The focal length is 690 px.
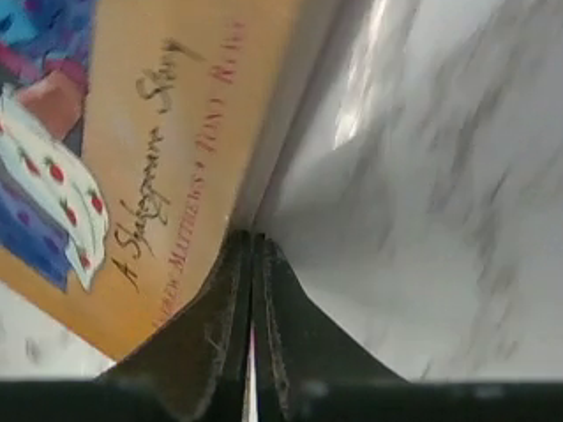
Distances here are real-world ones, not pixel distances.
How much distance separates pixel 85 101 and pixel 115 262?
41 millimetres

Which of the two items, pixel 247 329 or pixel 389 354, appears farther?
pixel 389 354

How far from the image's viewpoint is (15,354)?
0.208 meters

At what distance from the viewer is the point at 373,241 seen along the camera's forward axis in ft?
0.465

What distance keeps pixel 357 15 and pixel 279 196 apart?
0.139 feet

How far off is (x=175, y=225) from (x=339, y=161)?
37 millimetres

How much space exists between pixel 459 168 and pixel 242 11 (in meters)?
0.049

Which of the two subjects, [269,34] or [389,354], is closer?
[269,34]

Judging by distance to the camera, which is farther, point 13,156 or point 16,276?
point 16,276

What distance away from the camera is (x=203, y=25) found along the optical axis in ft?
0.393

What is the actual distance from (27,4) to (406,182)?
0.272ft

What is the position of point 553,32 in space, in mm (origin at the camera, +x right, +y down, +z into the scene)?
(44, -29, 112)

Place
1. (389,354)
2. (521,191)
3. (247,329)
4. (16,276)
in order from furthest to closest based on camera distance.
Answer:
(16,276) > (389,354) > (521,191) > (247,329)

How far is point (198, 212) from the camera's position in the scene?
142 millimetres

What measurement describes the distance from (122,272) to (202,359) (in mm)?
81

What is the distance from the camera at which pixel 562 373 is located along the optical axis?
0.448ft

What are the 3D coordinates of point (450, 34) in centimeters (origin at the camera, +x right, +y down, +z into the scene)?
(2.9, -3.1, 11.8)

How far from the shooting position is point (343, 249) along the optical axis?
146 millimetres

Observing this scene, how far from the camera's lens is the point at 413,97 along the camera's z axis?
0.126 metres

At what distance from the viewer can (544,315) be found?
0.133 metres

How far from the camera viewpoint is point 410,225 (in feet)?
0.449

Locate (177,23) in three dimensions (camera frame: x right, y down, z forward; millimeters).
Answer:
(-19, -34, 122)

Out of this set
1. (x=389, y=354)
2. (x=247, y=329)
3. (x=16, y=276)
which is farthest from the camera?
(x=16, y=276)
